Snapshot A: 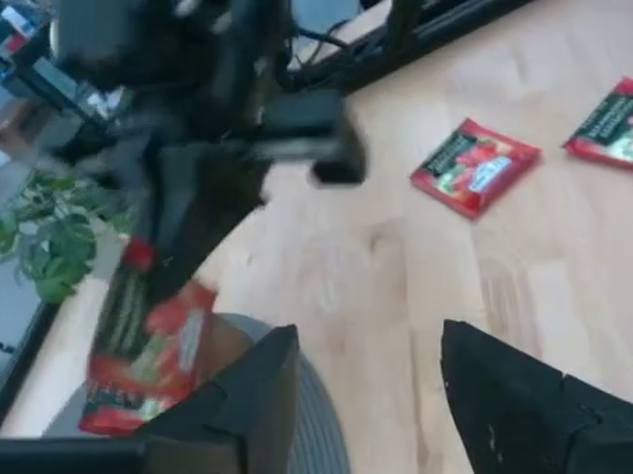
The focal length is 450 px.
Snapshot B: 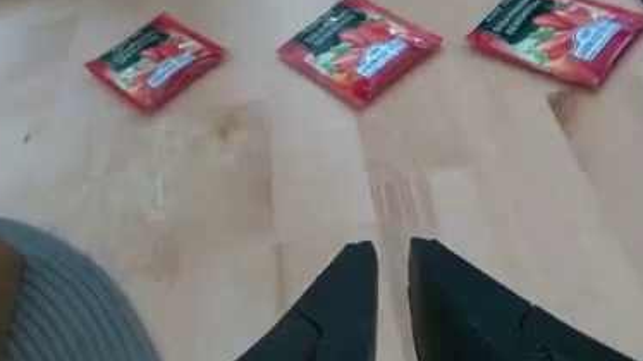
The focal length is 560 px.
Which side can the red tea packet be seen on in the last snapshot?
right
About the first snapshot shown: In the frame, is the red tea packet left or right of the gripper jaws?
left
